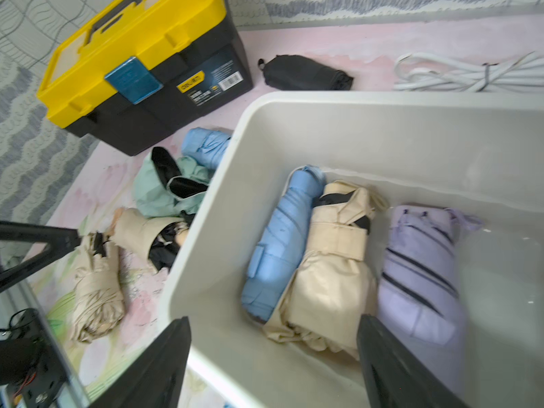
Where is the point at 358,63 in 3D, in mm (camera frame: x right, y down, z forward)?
(142, -215, 370)

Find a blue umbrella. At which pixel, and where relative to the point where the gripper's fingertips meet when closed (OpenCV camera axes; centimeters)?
(276, 243), offset (0.5, -1.1, 14.4)

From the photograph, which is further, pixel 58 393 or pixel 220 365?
pixel 58 393

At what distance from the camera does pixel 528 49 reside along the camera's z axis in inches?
10.93

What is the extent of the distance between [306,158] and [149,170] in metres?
0.23

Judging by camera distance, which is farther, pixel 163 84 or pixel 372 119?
pixel 163 84

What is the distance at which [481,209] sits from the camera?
0.21m

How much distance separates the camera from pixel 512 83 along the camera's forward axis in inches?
9.92

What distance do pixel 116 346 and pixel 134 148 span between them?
35.9 cm

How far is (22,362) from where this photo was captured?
1.259ft

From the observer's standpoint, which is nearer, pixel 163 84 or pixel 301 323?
pixel 301 323

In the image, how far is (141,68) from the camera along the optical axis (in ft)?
1.16

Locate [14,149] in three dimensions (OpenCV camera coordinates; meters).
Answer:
(-0.600, -0.119, 0.526)

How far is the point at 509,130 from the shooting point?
0.14 m

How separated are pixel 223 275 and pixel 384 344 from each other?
0.17 meters

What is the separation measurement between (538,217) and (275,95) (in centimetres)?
24.7

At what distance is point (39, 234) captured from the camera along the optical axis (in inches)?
7.00

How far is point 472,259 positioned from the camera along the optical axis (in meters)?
0.23
